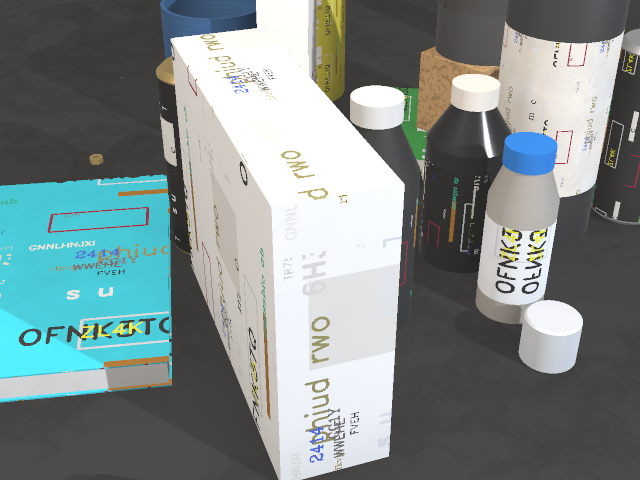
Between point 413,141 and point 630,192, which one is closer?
point 630,192

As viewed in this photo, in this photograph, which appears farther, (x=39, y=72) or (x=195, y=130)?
(x=39, y=72)

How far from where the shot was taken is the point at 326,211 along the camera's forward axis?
0.373 meters

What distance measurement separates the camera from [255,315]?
43.4 centimetres

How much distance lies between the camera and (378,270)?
39.9cm

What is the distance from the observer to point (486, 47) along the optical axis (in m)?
0.705

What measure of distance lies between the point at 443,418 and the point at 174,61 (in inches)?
10.11

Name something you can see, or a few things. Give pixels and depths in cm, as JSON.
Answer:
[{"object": "box", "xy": [291, 248], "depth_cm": 37.7}]

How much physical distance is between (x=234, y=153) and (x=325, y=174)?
2.03 inches

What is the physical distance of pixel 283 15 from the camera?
2.180 feet

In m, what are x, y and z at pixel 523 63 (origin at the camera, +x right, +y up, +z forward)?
(0.131, 0.113, 0.577)

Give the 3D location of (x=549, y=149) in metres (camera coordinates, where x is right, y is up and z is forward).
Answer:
(0.131, 0.051, 0.511)

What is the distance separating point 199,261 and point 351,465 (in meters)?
0.180

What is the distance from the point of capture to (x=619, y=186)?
2.114 ft

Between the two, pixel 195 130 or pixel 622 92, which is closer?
pixel 195 130

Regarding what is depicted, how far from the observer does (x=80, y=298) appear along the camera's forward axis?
0.554 m

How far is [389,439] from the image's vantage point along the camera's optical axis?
0.460m

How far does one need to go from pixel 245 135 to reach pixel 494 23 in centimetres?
34.6
